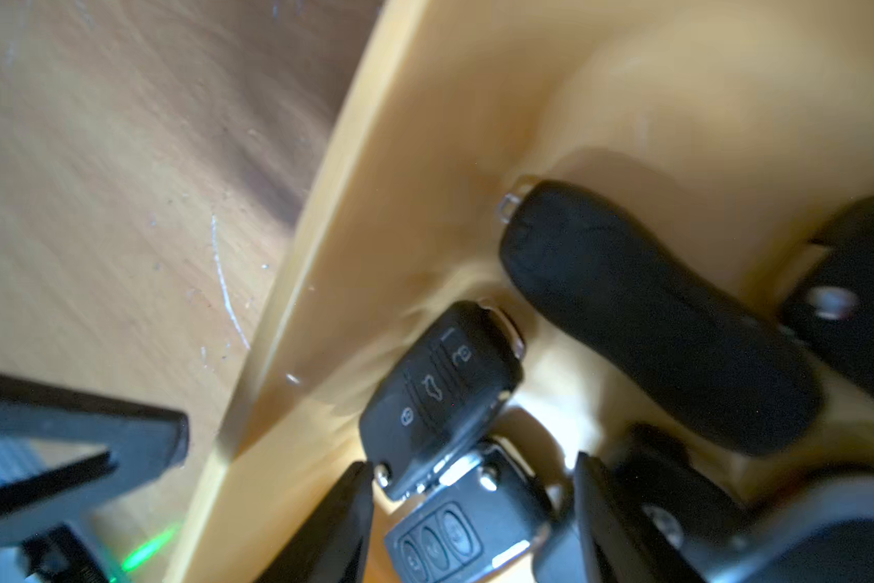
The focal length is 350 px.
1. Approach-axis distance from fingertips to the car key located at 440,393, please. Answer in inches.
0.6
